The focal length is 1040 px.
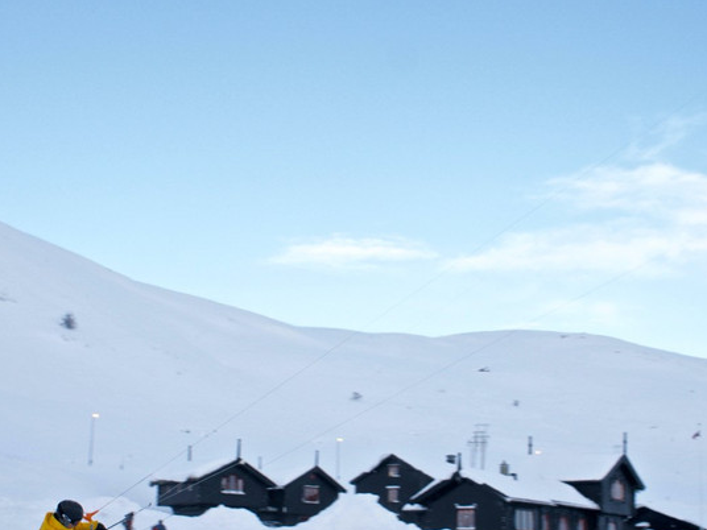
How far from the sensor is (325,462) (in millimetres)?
69226

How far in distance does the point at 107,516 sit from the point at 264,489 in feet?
56.6

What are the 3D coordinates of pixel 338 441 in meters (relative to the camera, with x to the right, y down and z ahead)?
(-1.16, 13.20, 76.93)

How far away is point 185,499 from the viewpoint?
48.4 metres

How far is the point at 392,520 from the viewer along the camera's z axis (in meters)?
29.1

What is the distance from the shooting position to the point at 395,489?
52.7 meters

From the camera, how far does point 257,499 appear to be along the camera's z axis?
49.8 m

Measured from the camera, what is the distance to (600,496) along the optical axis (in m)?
51.1

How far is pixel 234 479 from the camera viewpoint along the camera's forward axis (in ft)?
162

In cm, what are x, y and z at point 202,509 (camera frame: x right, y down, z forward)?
(-718, 1164, 4870)

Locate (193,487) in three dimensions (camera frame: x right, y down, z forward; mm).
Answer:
(-7544, 10468, 48252)

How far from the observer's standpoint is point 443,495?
47774 mm

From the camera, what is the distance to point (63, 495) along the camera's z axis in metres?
35.7
